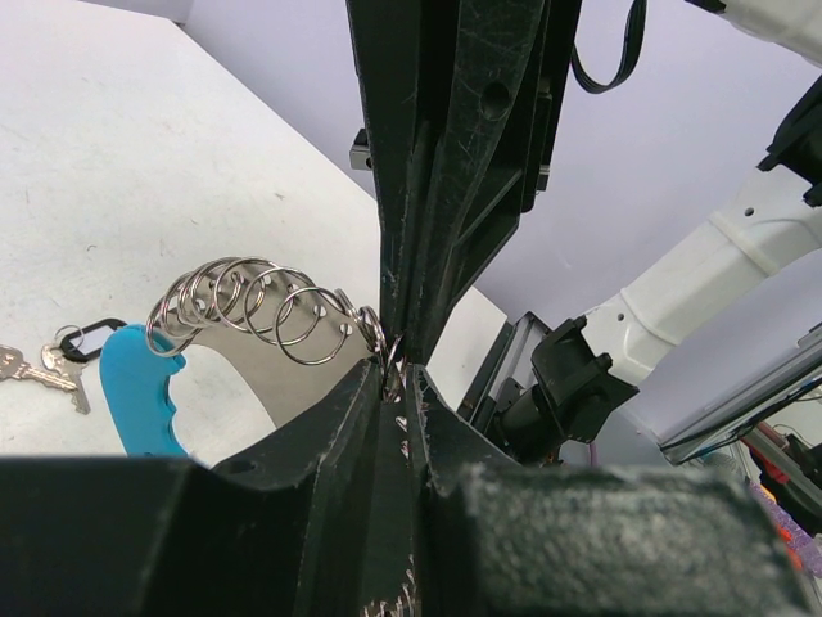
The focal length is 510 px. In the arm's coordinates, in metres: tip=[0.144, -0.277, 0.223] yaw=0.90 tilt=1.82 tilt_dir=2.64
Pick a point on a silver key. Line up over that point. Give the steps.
Silver key: at (53, 356)
Going straight down, the gripper lands at: (379, 386)
Gap right in the picture ≈ -0.125 m
Gap up in the picture ≈ 0.127 m
Picture right, in the arm's axes = (cos(yaw), sin(yaw)) = (cos(0.90), sin(0.90)) = (0.622, 0.783)
Picture up, in the arm's axes = (-sin(yaw), cos(yaw)) = (-0.783, 0.622)
Move = gap right × picture right + gap up × picture up = -0.125 × (0.622, 0.783) + 0.127 × (-0.783, 0.622) = (-0.177, -0.019) m
Target = tip + move = (0.144, -0.277) + (-0.177, -0.019) = (-0.033, -0.296) m
Length of the move = √((-0.177)² + (-0.019)²) = 0.178 m
Lined up before the move (within 0.02 m)? 0.178 ≥ 0.02, so no
